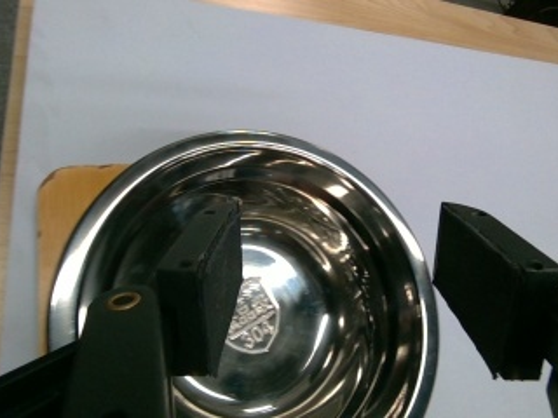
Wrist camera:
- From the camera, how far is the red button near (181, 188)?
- Not in this picture
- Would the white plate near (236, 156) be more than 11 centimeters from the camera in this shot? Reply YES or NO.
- Not found
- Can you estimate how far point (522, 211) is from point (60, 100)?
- Approx. 30.0 centimeters
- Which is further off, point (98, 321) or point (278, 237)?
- Point (278, 237)
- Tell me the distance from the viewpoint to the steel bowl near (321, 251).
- Approx. 17.9 centimeters
